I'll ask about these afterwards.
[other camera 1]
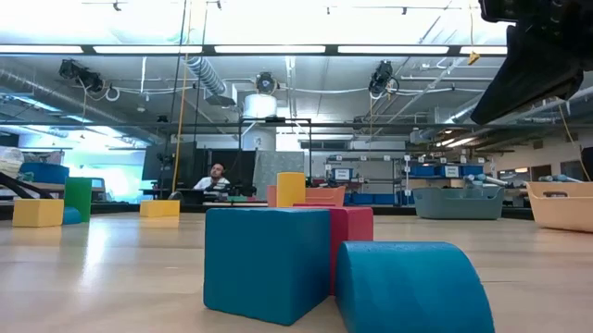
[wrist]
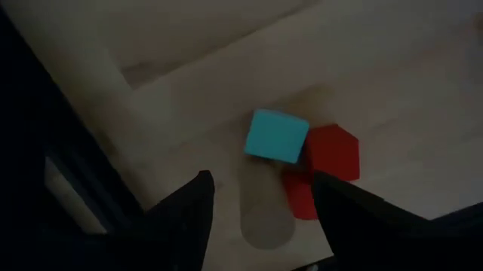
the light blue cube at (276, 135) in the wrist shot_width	4 centimetres
